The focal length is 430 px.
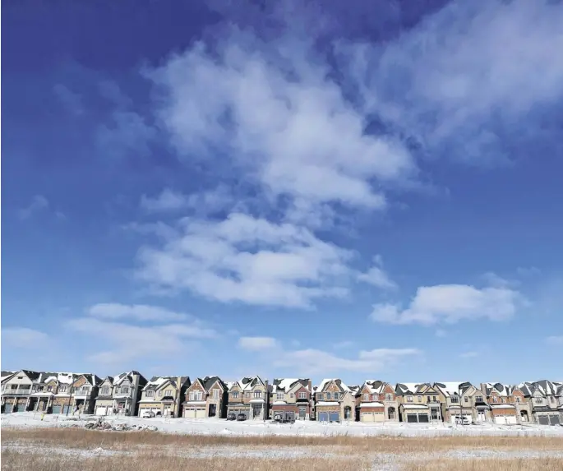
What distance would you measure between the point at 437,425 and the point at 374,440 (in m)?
41.8

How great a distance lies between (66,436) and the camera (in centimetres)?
3872

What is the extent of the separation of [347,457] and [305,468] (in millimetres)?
7205

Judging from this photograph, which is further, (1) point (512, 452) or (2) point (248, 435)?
(2) point (248, 435)

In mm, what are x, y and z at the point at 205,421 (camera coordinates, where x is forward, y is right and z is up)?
(79438, -14068, -34559)

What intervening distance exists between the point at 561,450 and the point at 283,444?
23485mm

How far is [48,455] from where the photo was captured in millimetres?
26922

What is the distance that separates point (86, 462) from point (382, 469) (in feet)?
54.5

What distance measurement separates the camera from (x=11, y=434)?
136 feet

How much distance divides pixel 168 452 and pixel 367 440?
63.1 ft

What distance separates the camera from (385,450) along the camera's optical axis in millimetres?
33625

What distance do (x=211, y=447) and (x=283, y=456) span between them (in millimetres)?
8853

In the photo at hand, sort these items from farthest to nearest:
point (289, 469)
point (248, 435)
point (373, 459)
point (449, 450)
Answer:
1. point (248, 435)
2. point (449, 450)
3. point (373, 459)
4. point (289, 469)

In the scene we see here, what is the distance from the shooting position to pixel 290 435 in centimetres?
4756

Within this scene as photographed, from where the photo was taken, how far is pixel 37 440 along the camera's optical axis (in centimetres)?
3600

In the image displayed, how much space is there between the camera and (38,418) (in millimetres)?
73875

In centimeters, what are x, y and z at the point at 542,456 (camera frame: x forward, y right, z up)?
(3061, 1874, -1585)

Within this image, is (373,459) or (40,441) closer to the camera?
(373,459)

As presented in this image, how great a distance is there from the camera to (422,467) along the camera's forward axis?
2370cm

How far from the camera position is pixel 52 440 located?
118ft

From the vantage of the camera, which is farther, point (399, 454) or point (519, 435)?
point (519, 435)

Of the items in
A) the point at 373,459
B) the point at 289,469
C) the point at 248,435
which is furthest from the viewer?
the point at 248,435

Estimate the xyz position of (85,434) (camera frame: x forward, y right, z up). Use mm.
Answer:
(41469, -19078, -19318)
